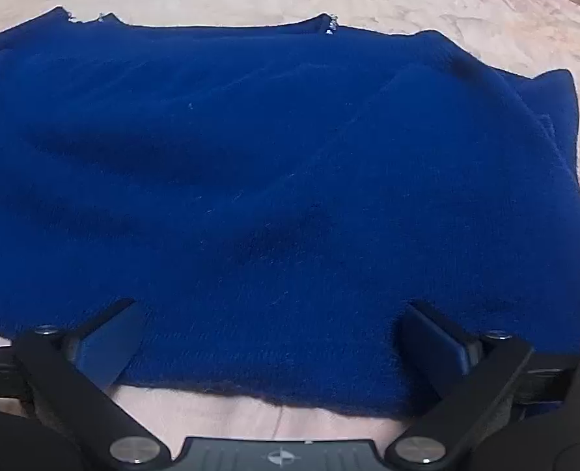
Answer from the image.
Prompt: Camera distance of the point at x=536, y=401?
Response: From where the picture was taken, the point at x=536, y=401 is about 8.7 cm away.

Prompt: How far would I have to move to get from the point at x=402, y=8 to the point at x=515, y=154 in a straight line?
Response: The estimated distance from the point at x=515, y=154 to the point at x=402, y=8 is 26.2 cm.

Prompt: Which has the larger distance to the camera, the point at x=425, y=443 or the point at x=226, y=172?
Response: In this photo, of the point at x=425, y=443 and the point at x=226, y=172, the more distant one is the point at x=226, y=172.

